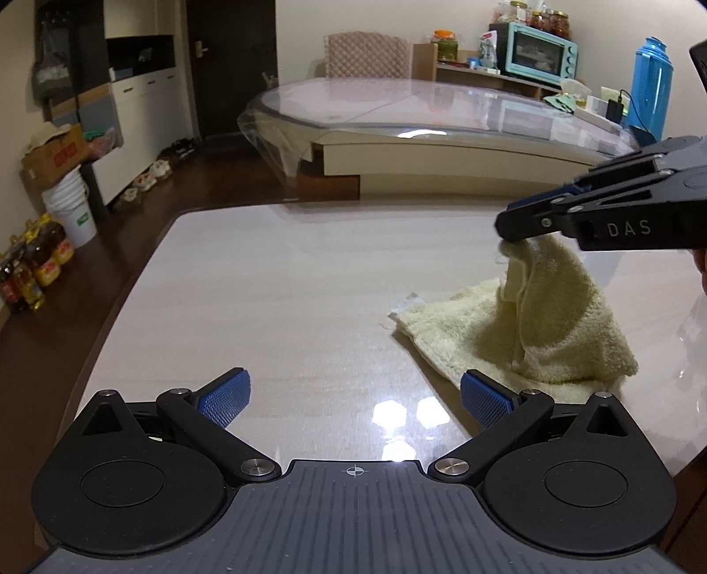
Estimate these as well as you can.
Estimate the camera's range to the pale yellow towel near x=544, y=327. In cm, please. Roughly is fine. Number only. 19
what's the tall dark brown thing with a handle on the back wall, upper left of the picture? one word Door
pixel x=311, y=239 further from lens than the glossy light table near x=283, y=300 Yes
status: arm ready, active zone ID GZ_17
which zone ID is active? GZ_17
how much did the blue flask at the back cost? Can't tell its price from the photo.
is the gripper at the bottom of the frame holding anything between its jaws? No, its jaws are open with nothing held between them.
